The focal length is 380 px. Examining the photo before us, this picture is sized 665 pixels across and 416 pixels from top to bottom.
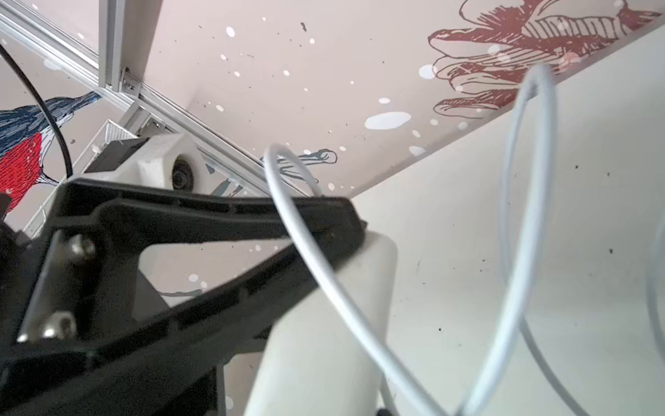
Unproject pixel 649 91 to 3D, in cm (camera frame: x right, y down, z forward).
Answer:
(21.2, -7.3, 27.7)

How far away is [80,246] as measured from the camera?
0.273 feet

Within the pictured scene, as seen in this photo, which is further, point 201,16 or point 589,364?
point 201,16

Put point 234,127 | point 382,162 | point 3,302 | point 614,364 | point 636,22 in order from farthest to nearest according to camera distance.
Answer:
point 234,127 > point 382,162 > point 636,22 > point 614,364 > point 3,302

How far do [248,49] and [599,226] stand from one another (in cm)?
42.7

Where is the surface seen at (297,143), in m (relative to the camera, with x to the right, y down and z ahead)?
(-0.061, -0.098, 0.614)

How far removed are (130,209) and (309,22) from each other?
15.92 inches

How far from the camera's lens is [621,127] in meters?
0.281

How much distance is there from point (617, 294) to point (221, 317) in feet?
0.782

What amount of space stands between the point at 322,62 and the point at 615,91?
0.300 metres

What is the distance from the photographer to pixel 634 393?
19.8 cm

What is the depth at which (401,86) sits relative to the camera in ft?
1.535

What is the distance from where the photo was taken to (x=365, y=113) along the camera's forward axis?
20.42 inches

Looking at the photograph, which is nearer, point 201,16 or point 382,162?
point 201,16

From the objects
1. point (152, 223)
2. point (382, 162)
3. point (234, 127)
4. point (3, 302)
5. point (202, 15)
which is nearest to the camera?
point (3, 302)

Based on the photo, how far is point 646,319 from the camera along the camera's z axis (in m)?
0.210

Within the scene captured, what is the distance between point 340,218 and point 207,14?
0.477 metres

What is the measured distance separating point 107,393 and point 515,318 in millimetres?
70

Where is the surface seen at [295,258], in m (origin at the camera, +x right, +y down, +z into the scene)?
(-0.009, 0.011, 0.085)

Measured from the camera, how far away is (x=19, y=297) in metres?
0.070

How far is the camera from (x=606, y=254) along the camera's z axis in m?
0.243

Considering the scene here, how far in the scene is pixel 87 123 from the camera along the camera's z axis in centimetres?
58.3

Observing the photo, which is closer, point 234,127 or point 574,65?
point 574,65
